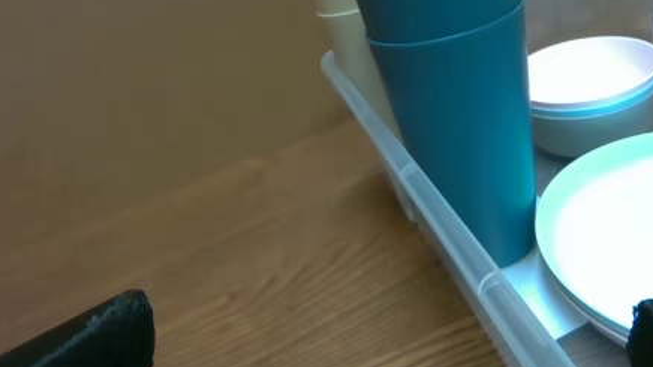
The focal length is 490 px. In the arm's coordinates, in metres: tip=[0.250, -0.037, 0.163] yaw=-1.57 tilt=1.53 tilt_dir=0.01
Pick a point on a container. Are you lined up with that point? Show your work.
Container: at (424, 210)
Where the gripper would land, going straight down: below the image
Gap right in the image ≈ -0.001 m
Gap up in the image ≈ 0.098 m
Image right, in the arm's axes = (cos(yaw), sin(yaw)) = (cos(-1.57), sin(-1.57)) = (0.001, -1.000)
Image up, in the arm's axes = (-sin(yaw), cos(yaw)) = (1.000, 0.001)
Move = gap right × image right + gap up × image up = -0.001 × (0.001, -1.000) + 0.098 × (1.000, 0.001) = (0.098, 0.001) m
New position = tip + move = (0.250, -0.037) + (0.098, 0.001) = (0.348, -0.036) m
Length of the move = √(0.098² + 0.001²) = 0.098 m
Lined up (within 0.02 m)? 0.098 ≥ 0.02, so no
